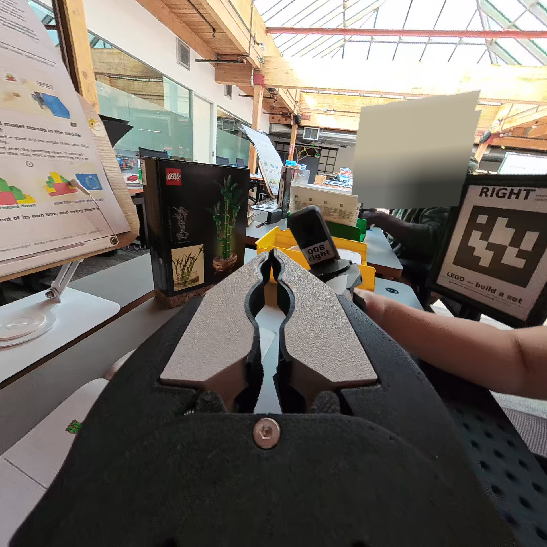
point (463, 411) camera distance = 0.294 m
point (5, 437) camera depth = 0.224 m
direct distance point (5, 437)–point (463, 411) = 0.510 m
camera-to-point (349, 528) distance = 0.038 m
